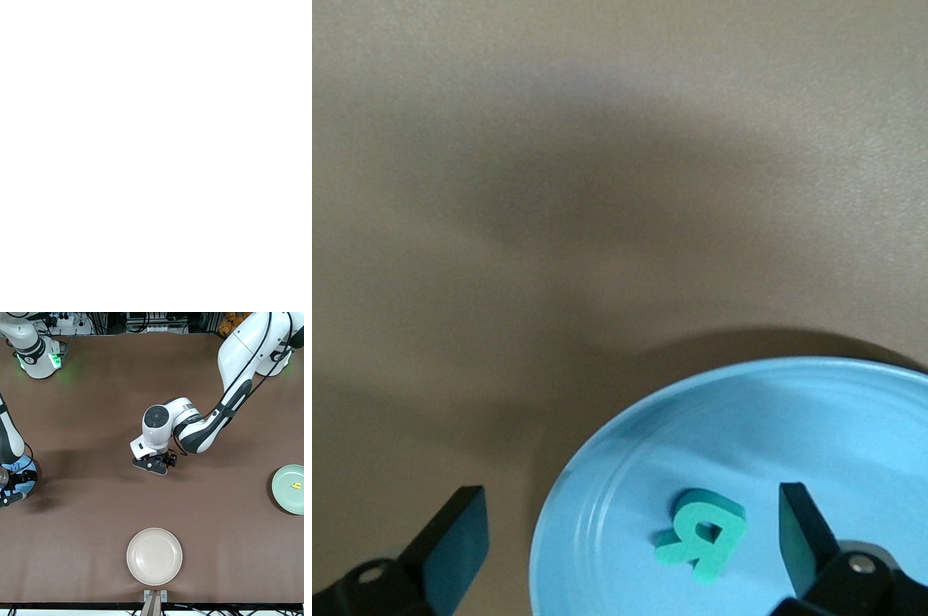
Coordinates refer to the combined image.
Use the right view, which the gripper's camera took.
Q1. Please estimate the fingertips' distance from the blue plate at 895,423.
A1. ~3.6 inches

